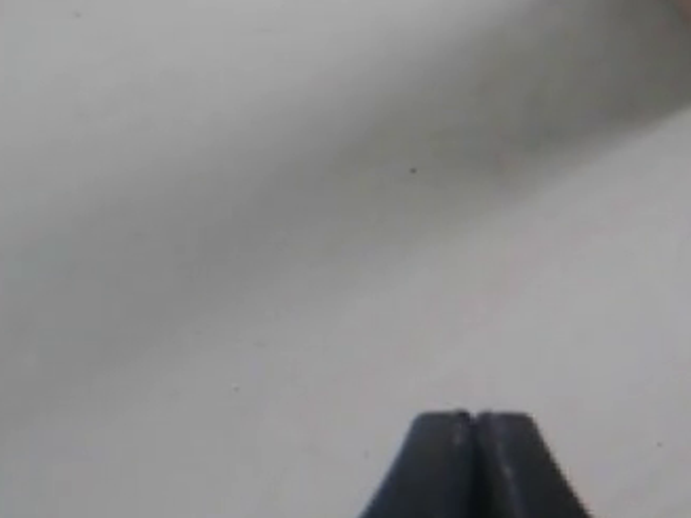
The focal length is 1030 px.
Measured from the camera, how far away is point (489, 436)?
108 millimetres

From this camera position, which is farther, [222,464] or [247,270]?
[247,270]

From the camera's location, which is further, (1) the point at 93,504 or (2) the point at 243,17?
(2) the point at 243,17

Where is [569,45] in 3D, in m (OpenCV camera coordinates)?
(0.081, -0.077, 0.365)

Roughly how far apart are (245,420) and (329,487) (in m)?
0.035

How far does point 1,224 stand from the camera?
0.384 meters

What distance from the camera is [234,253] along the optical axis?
360mm

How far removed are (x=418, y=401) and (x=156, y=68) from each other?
166 millimetres

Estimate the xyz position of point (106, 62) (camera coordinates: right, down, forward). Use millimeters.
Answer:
(-89, -75, 405)

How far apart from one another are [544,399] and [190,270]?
12.7cm

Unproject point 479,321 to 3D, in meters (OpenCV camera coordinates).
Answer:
(0.043, 0.020, 0.331)

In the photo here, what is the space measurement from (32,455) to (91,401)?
2.3 cm

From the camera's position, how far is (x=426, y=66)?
0.375 meters

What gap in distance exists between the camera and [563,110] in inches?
13.99

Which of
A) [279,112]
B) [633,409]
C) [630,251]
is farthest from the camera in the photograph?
[279,112]

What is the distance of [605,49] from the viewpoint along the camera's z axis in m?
0.362

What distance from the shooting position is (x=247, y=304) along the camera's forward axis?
35.1 centimetres

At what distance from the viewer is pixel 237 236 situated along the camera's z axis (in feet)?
1.188

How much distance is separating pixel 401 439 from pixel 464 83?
0.130 metres

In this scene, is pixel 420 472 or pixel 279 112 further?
pixel 279 112

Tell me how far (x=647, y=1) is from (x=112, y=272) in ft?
0.697

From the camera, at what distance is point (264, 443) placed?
330 mm

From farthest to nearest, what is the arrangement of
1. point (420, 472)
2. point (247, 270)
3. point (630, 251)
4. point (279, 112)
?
point (279, 112), point (247, 270), point (630, 251), point (420, 472)
